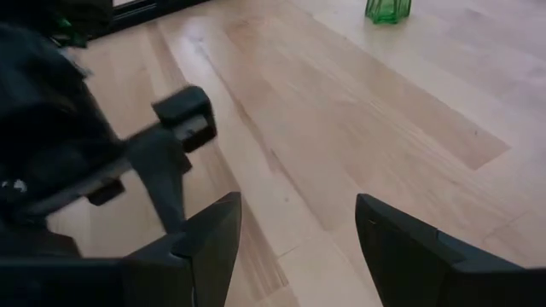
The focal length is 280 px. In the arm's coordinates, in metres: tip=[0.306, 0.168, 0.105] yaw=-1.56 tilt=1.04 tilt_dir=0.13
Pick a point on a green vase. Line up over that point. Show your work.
Green vase: pixel (397, 12)
Going straight down, the gripper lands at: (321, 280)
Offset right in the picture ≈ 0.148 m
Offset up in the picture ≈ 0.365 m
Picture right, in the arm's axes = (cos(yaw), sin(yaw)) = (cos(-1.56), sin(-1.56)) = (0.011, -1.000)
Picture up, in the arm's axes = (-sin(yaw), cos(yaw)) = (1.000, 0.011)
Move = offset right * picture right + offset up * picture up = 0.148 * (0.011, -1.000) + 0.365 * (1.000, 0.011) = (0.367, -0.144) m
New position = tip + move = (0.306, 0.168) + (0.367, -0.144) = (0.673, 0.024) m
Length of the move = sqrt(0.367^2 + (-0.144)^2) = 0.394 m
Lined up before the move (within 0.02 m)? 0.394 >= 0.02, so no
